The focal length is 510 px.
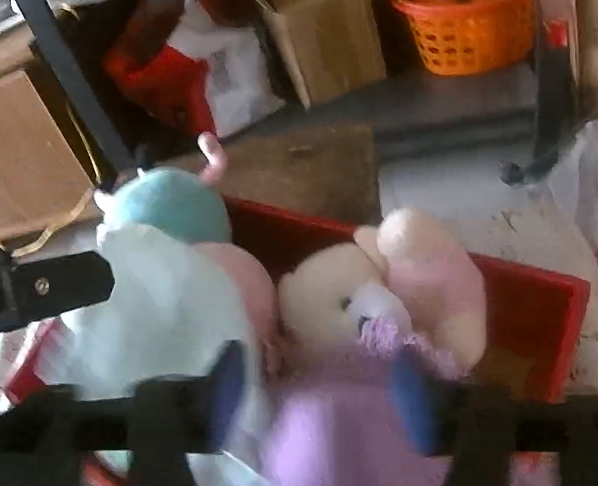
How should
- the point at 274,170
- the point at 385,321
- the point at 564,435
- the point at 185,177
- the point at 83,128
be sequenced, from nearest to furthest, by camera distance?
the point at 564,435
the point at 385,321
the point at 185,177
the point at 274,170
the point at 83,128

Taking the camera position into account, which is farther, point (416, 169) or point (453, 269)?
point (416, 169)

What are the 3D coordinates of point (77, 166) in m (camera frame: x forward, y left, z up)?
(0.644, 0.298, 0.102)

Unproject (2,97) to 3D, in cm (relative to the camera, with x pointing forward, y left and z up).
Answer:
(56.0, 37.9, 18.3)

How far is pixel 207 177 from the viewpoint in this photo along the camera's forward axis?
1.002 feet

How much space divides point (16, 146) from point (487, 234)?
1.967 feet

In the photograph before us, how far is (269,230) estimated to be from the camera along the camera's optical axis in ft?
1.015

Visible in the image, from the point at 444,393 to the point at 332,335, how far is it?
14.5 cm

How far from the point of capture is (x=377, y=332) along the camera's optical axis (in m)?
0.211

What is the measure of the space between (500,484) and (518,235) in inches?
11.41

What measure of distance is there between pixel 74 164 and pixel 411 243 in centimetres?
55.9

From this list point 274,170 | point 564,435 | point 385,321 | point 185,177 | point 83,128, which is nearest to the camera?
point 564,435

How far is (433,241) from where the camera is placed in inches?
8.66

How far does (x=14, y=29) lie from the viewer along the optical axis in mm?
580

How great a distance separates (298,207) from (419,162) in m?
0.288

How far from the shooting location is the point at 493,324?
26.1 cm

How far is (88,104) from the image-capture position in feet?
1.892

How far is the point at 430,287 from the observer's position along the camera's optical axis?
0.221m

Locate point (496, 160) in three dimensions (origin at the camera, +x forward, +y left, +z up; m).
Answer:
(0.644, -0.260, 0.110)

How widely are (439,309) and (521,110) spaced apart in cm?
47.4

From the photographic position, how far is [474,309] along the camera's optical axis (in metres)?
0.222

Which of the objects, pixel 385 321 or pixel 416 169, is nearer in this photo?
pixel 385 321

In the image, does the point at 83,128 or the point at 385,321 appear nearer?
the point at 385,321
